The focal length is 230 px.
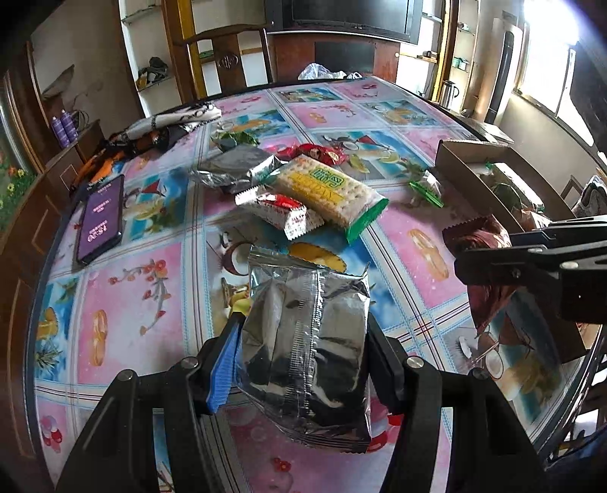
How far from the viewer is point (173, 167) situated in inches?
10.86

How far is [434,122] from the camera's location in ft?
1.164

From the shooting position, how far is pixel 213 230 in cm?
20.1

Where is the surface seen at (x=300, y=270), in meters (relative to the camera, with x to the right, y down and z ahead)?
(-0.001, 0.007, 0.115)

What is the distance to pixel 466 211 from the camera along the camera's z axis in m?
0.212

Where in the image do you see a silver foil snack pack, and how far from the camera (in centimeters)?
(307,349), 9.5 centimeters

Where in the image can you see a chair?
(224, 57)

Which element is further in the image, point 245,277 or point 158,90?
point 158,90

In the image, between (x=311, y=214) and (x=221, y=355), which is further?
(x=311, y=214)

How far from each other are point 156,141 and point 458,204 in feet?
1.507

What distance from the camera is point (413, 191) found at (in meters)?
0.229

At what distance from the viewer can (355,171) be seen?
0.244 metres

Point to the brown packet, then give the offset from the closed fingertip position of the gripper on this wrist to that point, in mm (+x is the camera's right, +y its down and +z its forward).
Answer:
(490, 302), offset (107, -8, -32)

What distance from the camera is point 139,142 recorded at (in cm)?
31.9

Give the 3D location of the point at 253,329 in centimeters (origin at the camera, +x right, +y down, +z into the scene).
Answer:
(-2.2, 3.4, 10.1)

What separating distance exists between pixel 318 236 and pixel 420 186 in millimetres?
119

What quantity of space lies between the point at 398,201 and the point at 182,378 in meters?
0.228

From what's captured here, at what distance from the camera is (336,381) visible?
88mm

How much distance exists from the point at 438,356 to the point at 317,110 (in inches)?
16.44

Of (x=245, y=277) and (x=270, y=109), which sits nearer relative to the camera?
(x=245, y=277)
